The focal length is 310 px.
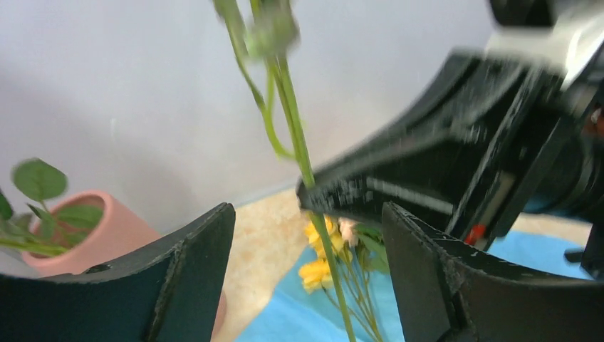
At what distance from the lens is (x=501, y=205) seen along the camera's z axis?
14.9 cm

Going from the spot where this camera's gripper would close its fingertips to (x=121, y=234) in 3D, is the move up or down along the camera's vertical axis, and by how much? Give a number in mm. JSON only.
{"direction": "down", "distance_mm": 45}

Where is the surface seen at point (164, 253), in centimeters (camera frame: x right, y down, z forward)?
(-4.0, 2.3, 8.6)

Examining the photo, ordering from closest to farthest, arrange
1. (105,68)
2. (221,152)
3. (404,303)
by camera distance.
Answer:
(404,303)
(105,68)
(221,152)

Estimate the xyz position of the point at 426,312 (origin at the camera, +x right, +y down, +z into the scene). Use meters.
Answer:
(0.036, 0.043, 0.093)

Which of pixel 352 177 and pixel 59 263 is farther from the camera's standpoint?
pixel 59 263

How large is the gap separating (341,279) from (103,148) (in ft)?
1.421

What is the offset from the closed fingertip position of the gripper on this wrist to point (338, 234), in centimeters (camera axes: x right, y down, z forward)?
(5.2, 8.4, 35.7)

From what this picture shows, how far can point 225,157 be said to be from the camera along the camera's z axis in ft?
1.870

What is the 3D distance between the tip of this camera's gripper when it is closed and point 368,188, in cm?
3.5

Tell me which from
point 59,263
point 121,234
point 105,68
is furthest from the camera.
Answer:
point 105,68

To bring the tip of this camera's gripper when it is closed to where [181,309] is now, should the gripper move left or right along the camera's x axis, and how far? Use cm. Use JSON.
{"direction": "left", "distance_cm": 3.6}

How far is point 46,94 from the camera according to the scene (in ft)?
1.357

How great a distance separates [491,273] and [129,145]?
548 mm

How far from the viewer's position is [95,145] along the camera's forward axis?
48.1cm

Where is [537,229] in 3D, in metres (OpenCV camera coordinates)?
(0.372, 0.094, 0.492)

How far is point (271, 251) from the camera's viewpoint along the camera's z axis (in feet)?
1.808

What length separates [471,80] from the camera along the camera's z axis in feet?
0.484

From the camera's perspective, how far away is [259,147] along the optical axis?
0.580 meters

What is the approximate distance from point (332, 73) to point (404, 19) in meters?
0.144

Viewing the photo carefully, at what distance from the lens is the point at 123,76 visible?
429 millimetres

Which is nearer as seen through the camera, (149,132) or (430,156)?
(430,156)

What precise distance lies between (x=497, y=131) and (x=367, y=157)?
60 millimetres

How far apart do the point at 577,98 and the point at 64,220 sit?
385 mm

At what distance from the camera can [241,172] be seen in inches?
23.79

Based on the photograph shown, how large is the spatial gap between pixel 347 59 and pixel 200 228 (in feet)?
1.542

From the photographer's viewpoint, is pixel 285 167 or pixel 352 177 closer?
pixel 352 177
